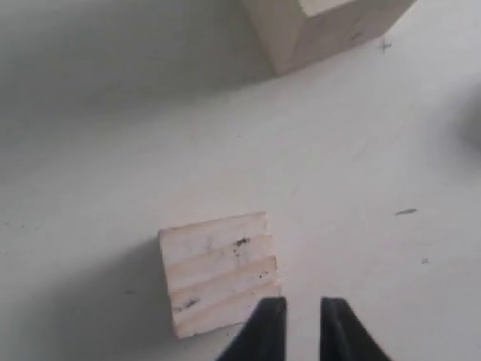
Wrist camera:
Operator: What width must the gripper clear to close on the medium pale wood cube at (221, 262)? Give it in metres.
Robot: 0.05
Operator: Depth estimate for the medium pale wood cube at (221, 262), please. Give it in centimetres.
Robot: 21
